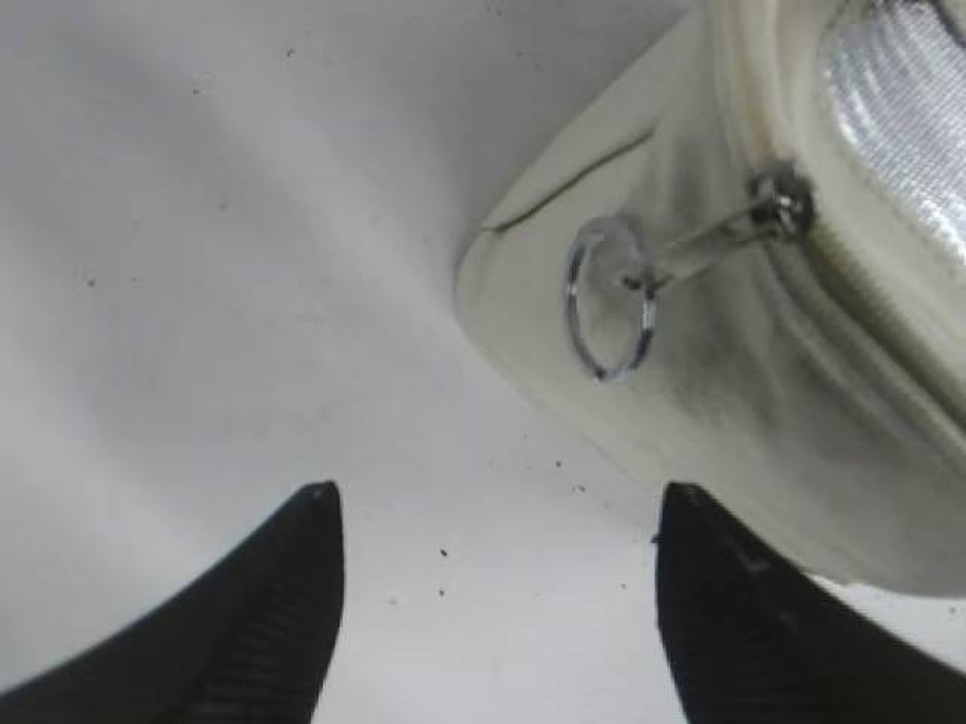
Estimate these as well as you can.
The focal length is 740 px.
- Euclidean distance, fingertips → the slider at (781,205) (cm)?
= 6.8
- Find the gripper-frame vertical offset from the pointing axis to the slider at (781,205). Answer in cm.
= up by 5.6
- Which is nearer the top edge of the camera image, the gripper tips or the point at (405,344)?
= the point at (405,344)
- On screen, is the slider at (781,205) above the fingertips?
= yes
